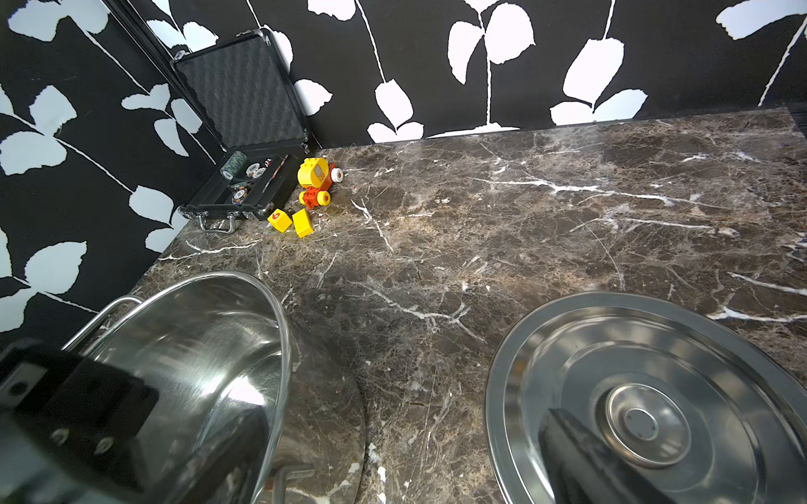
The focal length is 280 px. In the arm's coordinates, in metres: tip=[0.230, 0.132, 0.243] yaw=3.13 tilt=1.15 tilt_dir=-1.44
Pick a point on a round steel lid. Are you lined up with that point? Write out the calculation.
Round steel lid: pixel (690, 403)
Where the gripper would land if lowered straight down: (472, 471)
Gap right in the picture ≈ 0.190 m
Gap up in the picture ≈ 0.042 m
Picture right, in the arm's axes = (cos(yaw), sin(yaw)) = (cos(3.13), sin(3.13)) = (-1.000, 0.012)
Picture up, in the arm's axes = (-sin(yaw), cos(yaw)) = (-0.012, -1.000)
Move = gap right × picture right + gap up × picture up = 0.190 × (-1.000, 0.012) + 0.042 × (-0.012, -1.000) = (-0.191, -0.040) m
New position = tip + move = (0.230, 0.132) + (-0.191, -0.040) = (0.039, 0.092) m
Distance to move = √((-0.191)² + (-0.040)²) = 0.195 m
Lined up (within 0.02 m)? 0.195 ≥ 0.02, so no
